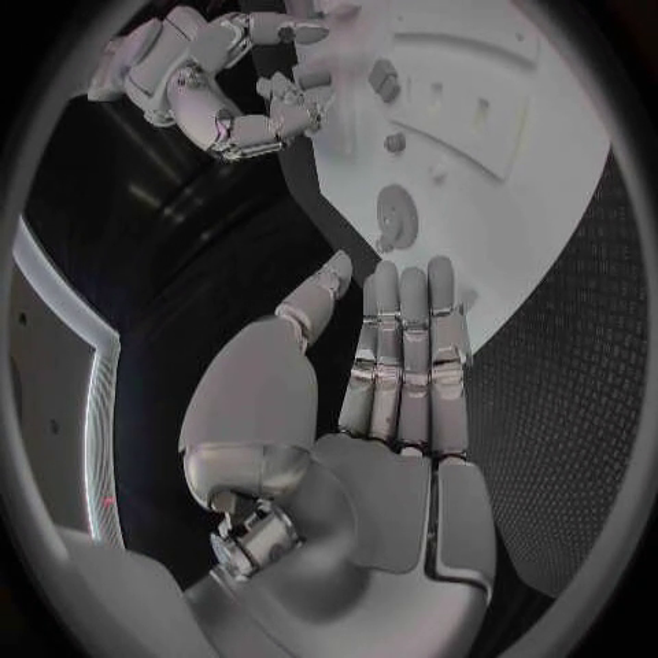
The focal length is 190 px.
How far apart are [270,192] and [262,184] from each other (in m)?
0.086

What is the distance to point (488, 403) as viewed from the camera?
0.589 feet

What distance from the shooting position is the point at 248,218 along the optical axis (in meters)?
1.202

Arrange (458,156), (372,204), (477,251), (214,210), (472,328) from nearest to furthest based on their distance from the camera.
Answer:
(458,156)
(477,251)
(472,328)
(372,204)
(214,210)

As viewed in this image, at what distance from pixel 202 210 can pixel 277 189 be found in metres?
0.538

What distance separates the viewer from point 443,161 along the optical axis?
0.368 ft

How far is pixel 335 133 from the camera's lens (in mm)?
205

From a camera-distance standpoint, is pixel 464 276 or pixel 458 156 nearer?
pixel 458 156

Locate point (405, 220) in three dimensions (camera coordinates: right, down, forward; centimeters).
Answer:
(7.8, -9.3, 17.7)

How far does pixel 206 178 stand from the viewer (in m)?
0.825

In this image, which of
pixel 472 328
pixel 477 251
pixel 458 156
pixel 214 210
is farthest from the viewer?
pixel 214 210

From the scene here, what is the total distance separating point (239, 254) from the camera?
1073mm

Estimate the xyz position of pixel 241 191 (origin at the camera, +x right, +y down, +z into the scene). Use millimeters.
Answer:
(-607, -745, 1038)

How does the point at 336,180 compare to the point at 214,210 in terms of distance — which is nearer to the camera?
the point at 336,180

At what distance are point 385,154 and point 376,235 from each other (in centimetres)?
11.2

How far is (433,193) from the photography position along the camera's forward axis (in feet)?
0.456

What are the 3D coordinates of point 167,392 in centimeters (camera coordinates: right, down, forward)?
(-91.8, 28.5, 77.6)

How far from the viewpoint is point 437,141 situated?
4.15 inches

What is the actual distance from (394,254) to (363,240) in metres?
0.088

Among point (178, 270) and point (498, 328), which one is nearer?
point (498, 328)

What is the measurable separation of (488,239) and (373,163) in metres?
0.151

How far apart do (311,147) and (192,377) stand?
3.191 feet

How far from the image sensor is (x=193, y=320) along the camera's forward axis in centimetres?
92.2
